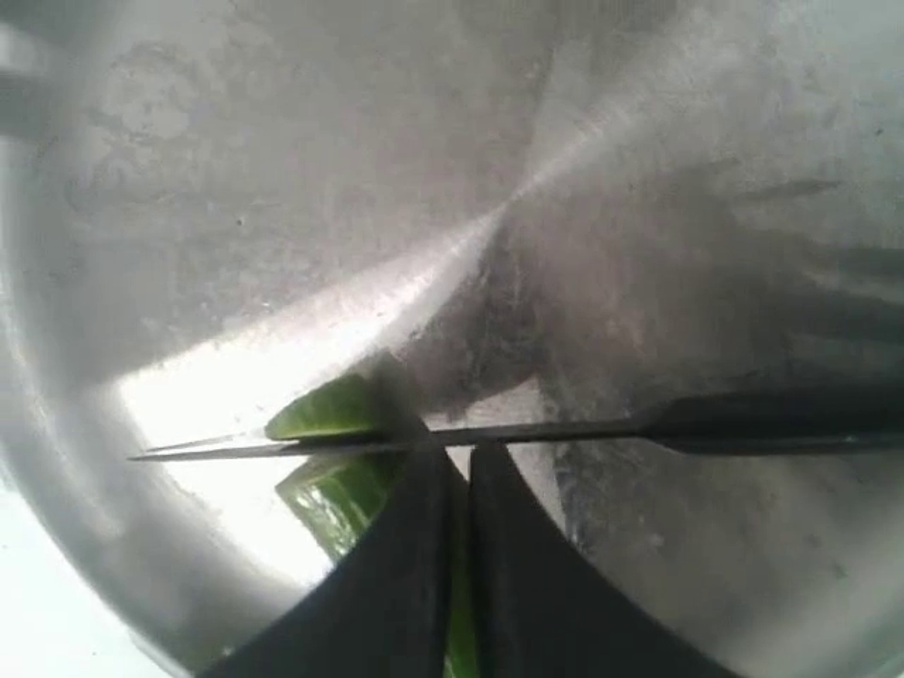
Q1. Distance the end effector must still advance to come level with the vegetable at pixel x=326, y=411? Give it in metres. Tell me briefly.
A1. 0.022 m.

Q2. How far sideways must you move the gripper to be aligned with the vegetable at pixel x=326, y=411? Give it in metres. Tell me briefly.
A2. For the vegetable at pixel x=326, y=411: 0.026 m left.

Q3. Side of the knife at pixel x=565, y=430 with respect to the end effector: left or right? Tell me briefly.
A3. Right!

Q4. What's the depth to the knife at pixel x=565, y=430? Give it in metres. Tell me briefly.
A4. Somewhere near 0.163 m.

